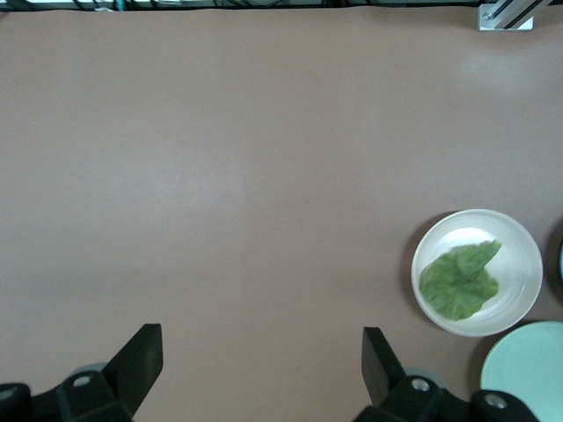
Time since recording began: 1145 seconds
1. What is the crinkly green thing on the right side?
It looks like a leaf of lettuce.
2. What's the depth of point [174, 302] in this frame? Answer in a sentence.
Relative to the camera, point [174, 302] sits at a depth of 57.7 centimetres.
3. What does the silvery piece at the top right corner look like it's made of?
Metal
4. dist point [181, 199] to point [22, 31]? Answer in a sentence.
distance from point [181, 199] to point [22, 31] is roughly 39.7 centimetres
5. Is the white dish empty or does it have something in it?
It has a green leaf in it.
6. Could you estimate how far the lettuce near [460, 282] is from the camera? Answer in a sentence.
Looking through the camera, the lettuce near [460, 282] is about 54.2 centimetres away.
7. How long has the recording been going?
1145 seconds
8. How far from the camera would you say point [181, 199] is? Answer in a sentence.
The distance from the camera to point [181, 199] is 57.1 centimetres.
